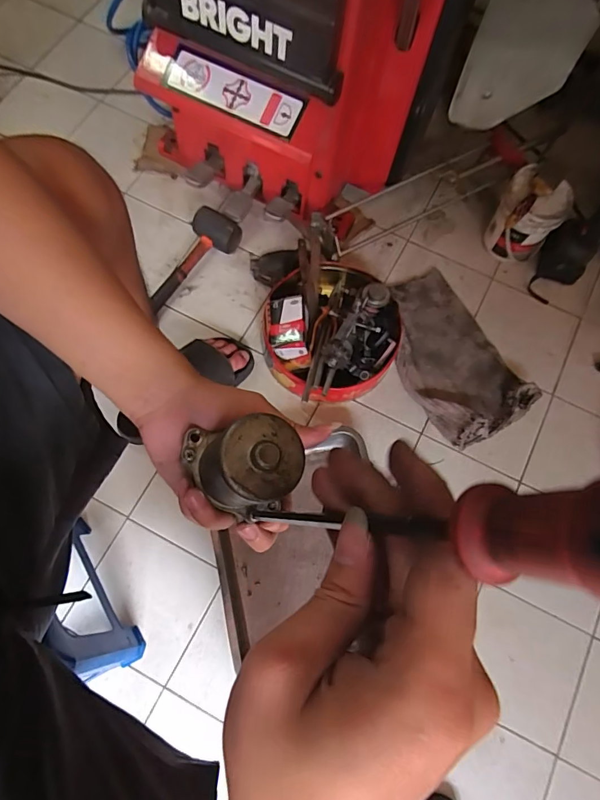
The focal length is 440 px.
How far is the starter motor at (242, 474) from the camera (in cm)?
26.7
